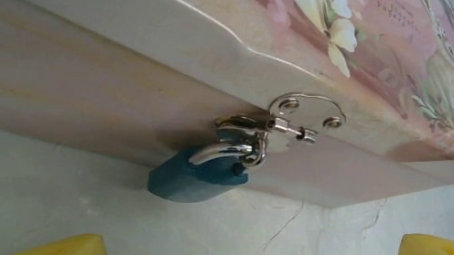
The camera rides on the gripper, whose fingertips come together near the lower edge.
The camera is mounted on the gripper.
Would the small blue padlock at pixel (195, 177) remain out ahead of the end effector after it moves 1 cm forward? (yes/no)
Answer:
Yes.
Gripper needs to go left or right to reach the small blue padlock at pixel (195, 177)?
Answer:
Left.
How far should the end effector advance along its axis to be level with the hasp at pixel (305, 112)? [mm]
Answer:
13 mm.
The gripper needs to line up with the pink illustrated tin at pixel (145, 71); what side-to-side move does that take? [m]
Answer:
0.024 m left.
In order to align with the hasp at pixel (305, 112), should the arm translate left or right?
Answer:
Right.
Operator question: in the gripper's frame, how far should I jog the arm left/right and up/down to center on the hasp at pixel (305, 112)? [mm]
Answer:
13 mm right, 34 mm up.
